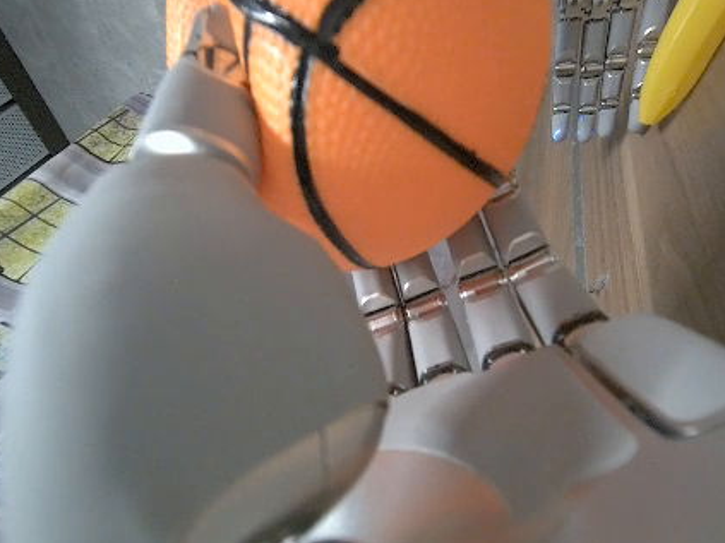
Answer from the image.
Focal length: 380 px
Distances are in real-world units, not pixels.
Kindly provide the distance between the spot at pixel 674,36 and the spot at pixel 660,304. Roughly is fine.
About 0.17 metres.
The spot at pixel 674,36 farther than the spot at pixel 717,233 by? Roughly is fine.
About 0.05 metres.
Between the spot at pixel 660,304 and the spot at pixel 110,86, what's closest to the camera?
The spot at pixel 660,304.
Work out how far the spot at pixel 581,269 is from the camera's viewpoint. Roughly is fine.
About 0.35 metres.
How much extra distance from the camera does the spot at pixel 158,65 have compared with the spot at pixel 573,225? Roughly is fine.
About 0.69 metres.
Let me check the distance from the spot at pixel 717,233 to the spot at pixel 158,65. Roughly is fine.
About 1.26 metres.
